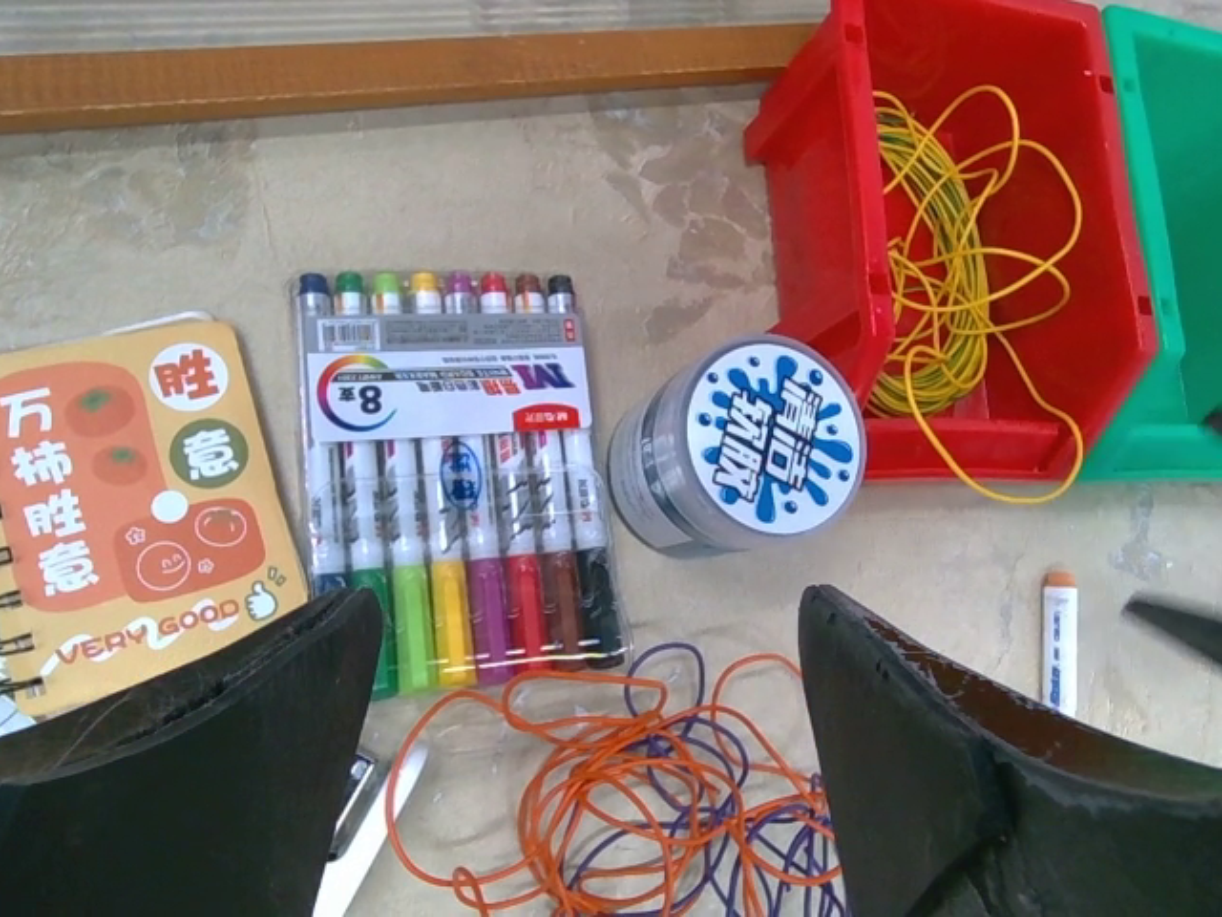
What width must the gripper clear to close on the marker pack seen at (451, 472)? Use m. Answer: 0.093
What's the physical length of the marker pack seen at (451, 472)? Use m. Answer: 0.140
Which is nearest the camera out of the red bin and the marker pack seen at (451, 472)? Answer: marker pack
